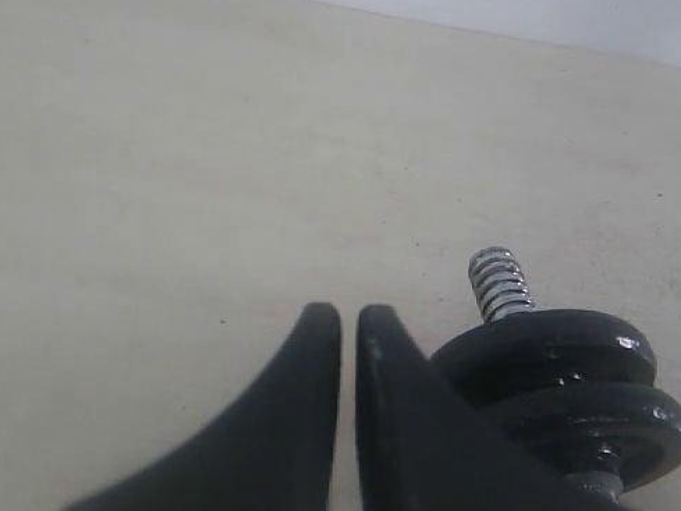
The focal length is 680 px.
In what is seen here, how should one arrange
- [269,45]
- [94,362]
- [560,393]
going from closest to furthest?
1. [560,393]
2. [94,362]
3. [269,45]

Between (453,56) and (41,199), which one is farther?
(453,56)

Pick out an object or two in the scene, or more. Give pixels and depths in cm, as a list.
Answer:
- black plate (552, 358): 25.2 cm

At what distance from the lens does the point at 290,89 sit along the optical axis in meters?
0.499

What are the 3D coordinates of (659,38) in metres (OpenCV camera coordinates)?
(0.290, -0.198, 0.606)

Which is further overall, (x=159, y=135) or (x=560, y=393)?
(x=159, y=135)

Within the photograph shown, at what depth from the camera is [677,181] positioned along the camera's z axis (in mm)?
486

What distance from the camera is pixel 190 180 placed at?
0.405 m

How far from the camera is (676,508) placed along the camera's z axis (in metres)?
0.297

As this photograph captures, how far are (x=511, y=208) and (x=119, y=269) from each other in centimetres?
23.9

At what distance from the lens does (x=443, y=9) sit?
59.6 centimetres

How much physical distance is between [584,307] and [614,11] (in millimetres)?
341

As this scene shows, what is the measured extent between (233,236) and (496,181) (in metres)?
0.184

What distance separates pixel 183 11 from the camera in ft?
1.842

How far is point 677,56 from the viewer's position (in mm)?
619

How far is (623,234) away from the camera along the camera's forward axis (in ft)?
1.413

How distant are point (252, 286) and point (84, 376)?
0.291ft

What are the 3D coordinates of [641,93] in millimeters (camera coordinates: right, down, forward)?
(263, -141, 585)
